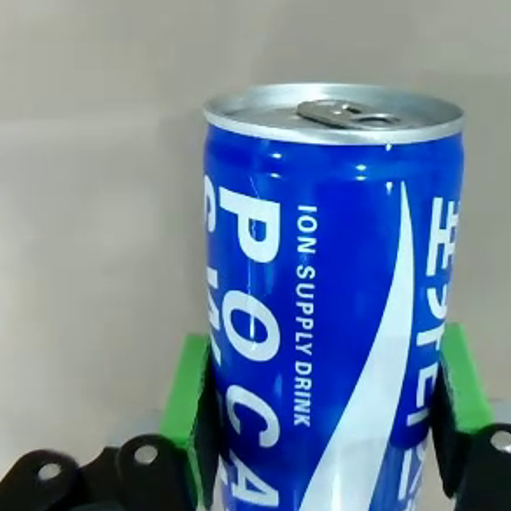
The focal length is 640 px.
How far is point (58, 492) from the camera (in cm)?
8.9
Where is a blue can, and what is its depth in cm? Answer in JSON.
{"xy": [329, 177], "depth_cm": 10.3}
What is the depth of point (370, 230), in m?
0.106
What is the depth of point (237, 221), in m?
0.111
